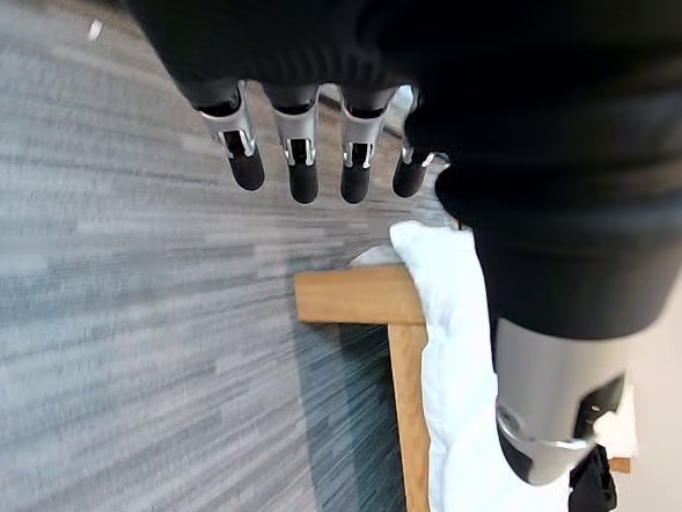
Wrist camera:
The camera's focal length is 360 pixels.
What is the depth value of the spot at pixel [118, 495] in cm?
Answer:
55.5 cm
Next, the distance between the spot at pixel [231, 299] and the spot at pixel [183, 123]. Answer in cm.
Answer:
34.1 cm
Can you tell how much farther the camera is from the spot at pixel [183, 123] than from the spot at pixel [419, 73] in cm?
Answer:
63.8 cm
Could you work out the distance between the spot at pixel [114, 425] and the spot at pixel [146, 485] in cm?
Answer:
11.9 cm
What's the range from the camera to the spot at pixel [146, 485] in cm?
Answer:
58.6 cm
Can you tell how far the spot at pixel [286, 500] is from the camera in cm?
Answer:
78.8 cm
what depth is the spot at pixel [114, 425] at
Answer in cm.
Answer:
56.4 cm
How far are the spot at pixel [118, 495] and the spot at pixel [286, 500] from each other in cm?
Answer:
36.7 cm
